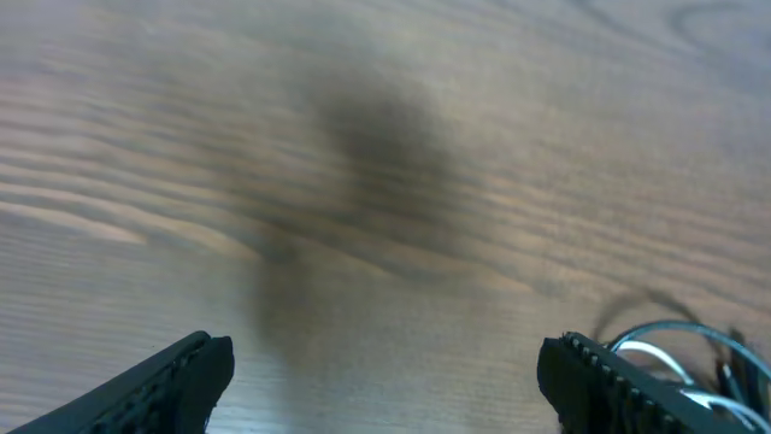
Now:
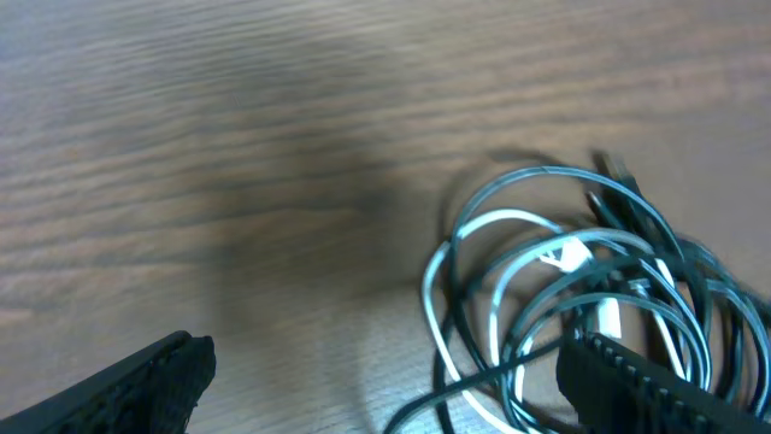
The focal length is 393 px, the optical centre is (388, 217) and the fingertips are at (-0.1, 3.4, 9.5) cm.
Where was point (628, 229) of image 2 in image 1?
[751, 409]
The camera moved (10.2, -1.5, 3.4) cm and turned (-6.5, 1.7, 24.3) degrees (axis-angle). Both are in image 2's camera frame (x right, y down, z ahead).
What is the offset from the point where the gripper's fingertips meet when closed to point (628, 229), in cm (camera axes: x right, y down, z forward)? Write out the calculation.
Match in image 1: (751, 409)
Lens distortion: small
Without the rotation = (751, 409) rotated by (6.5, -1.7, -24.3) degrees = (757, 201)
Parallax in x = 757 - 628 = 129 px
Pixels from centre = 757 - 388 = 369 px
Depth = (focal length * move right - pixels from centre * move ahead) / parallax = (393 * 10.2 - 369 * 3.4) / 129 = (4008.6 - 1254.6) / 129 = 2754 / 129 = 21.3 cm
Right of the camera = (x - centre x) * depth / focal length = (628 - 388) * 21.3 / 393 = 13.0 cm
Down from the camera = (y - centre y) * depth / focal length = (229 - 217) * 21.3 / 393 = 0.7 cm
Offset = (right, down, depth) - fingertips = (13.0, 0.7, 21.3) - (-0.1, 3.4, 9.5) = (13.1, -2.7, 11.8) cm
Would closing now pinch that exact spot? no
